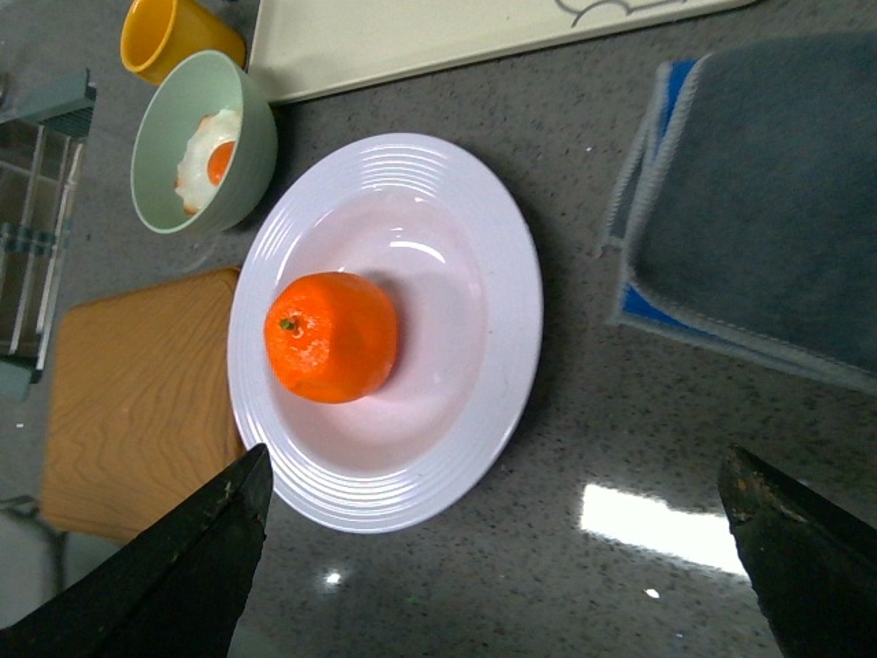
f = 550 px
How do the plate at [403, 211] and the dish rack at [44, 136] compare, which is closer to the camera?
The plate
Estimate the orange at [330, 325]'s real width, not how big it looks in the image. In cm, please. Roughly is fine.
7 cm
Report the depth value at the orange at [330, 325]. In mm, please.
281 mm
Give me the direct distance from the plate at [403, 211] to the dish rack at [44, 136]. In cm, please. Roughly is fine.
66 cm
